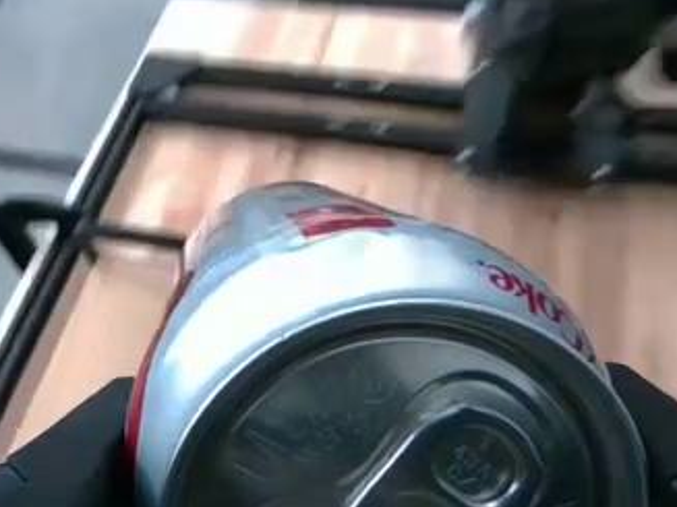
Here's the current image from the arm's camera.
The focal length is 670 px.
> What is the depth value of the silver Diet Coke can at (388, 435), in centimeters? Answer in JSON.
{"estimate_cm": 7.6}
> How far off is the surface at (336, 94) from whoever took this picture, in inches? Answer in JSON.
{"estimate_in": 25.7}
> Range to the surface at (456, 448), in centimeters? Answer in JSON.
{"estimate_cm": 7.6}
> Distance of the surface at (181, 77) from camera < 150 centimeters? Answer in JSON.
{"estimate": true}
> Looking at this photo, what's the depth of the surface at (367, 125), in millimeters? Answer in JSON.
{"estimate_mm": 627}
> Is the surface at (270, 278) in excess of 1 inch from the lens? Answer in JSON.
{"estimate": true}
